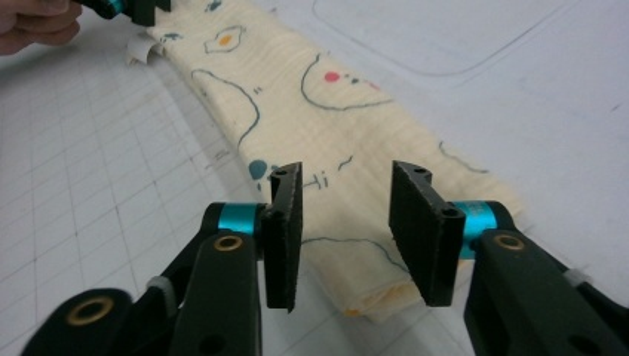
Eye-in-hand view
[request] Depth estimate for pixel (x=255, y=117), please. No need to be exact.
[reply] 6 in.
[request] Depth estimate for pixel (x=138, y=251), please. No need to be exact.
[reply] 6 in.
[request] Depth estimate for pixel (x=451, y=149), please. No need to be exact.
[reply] 4 in.
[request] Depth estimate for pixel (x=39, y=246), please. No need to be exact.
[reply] 7 in.
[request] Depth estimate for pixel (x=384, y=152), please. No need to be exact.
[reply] 5 in.
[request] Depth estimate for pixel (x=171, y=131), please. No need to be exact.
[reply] 8 in.
